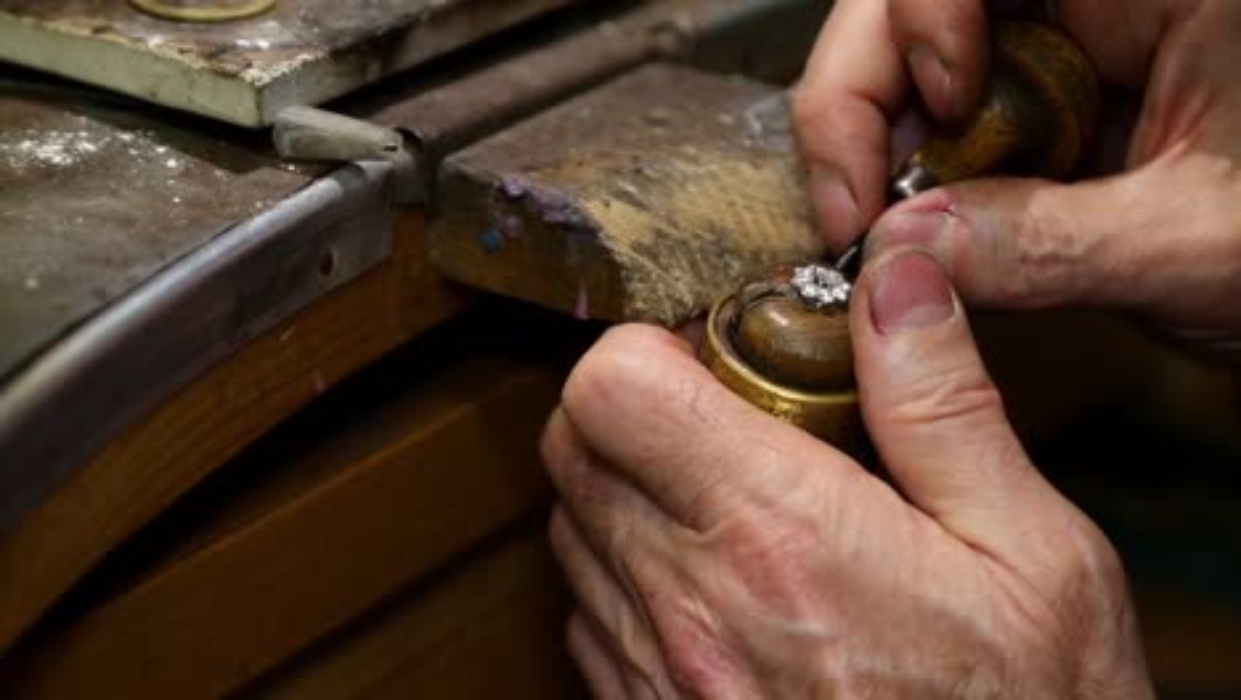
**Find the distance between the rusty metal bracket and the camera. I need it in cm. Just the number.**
57.8

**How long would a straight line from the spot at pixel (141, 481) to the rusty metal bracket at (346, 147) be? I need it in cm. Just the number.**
9.8

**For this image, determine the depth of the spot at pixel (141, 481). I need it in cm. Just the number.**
53.6

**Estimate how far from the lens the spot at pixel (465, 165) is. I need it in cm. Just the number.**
59.6

